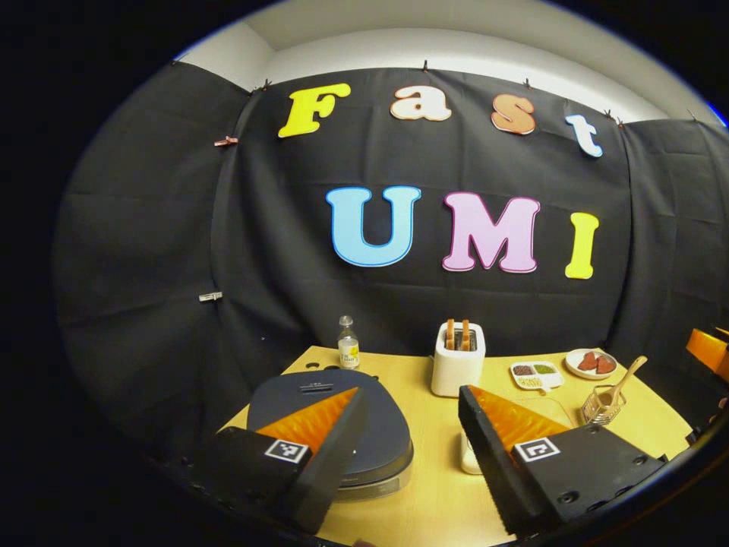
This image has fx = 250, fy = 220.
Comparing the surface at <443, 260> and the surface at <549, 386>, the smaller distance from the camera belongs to the surface at <549, 386>.
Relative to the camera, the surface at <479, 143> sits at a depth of 69 centimeters.
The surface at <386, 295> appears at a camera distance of 86 centimeters.
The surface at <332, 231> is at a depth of 86 centimeters.
